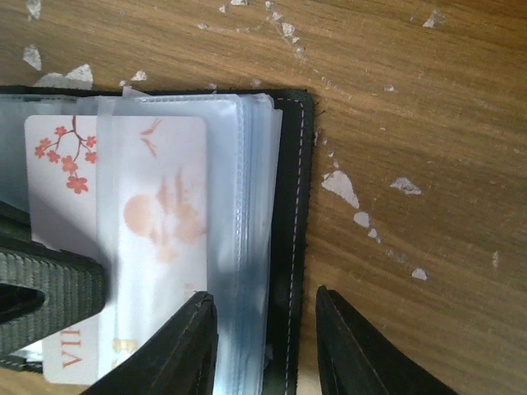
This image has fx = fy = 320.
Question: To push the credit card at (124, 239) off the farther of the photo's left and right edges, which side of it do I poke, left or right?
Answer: left

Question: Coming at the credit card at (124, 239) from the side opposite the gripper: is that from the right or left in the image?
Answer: left

